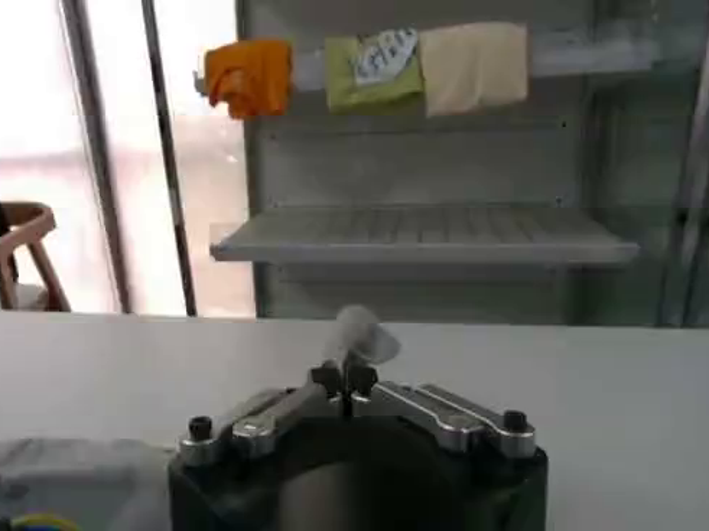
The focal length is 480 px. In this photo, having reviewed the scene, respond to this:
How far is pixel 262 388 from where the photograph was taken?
15.63 inches

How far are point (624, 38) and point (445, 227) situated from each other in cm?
55.1

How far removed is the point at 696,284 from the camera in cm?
87.2

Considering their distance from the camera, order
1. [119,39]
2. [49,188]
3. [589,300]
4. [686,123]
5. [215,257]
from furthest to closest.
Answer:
[49,188] > [119,39] > [589,300] > [215,257] > [686,123]

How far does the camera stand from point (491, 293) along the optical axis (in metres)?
1.380

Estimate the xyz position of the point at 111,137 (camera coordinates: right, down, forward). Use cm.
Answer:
(-89.4, -47.0, 171.8)

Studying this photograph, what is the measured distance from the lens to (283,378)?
0.412 metres

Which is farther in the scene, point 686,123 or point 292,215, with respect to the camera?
point 292,215

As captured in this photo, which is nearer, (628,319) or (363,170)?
(628,319)

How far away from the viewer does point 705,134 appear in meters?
0.799

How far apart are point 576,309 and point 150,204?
1478mm

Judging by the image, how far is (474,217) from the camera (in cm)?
123.0

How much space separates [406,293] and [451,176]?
35.6 cm

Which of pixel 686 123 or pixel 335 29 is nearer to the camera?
pixel 686 123

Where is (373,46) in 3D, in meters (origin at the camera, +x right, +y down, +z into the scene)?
(0.035, -0.425, 0.939)

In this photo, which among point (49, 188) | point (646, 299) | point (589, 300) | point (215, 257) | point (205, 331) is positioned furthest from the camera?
point (49, 188)

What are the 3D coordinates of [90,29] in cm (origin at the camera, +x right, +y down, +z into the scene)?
(-92.1, -82.2, 162.2)

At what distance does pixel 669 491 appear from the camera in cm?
28.1

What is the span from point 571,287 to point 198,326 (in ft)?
3.653

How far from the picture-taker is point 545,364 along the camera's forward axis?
1.388 feet

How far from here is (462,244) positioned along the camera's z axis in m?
1.022

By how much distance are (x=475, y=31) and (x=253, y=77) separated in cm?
43.8

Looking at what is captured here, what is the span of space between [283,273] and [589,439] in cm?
120.0
